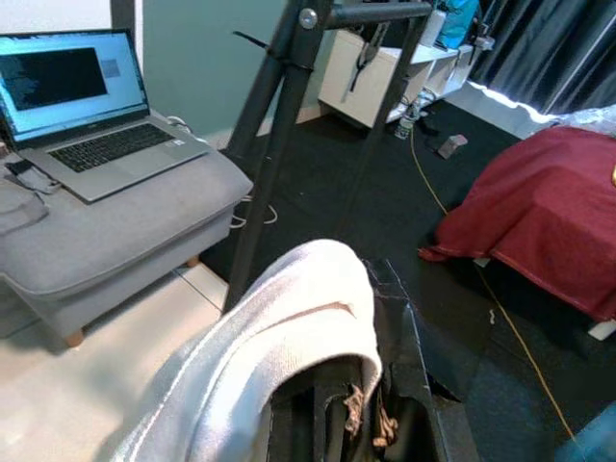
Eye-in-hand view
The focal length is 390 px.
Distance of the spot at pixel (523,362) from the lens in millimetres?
~1238 millimetres
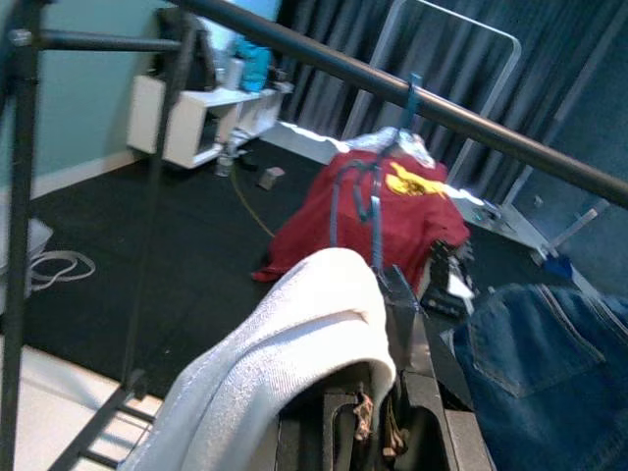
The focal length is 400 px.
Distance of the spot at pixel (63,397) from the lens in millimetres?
~937 millimetres
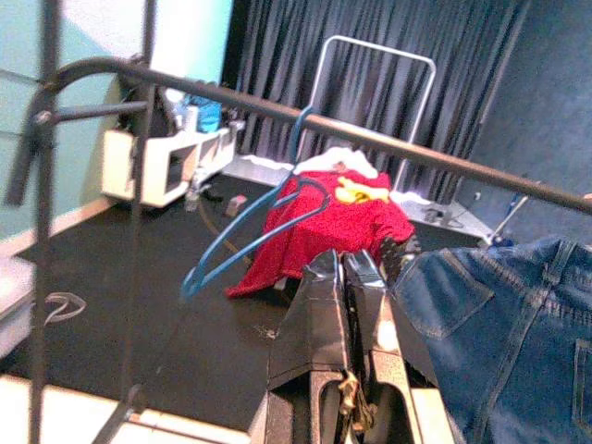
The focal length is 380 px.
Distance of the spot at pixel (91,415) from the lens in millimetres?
~1005 millimetres
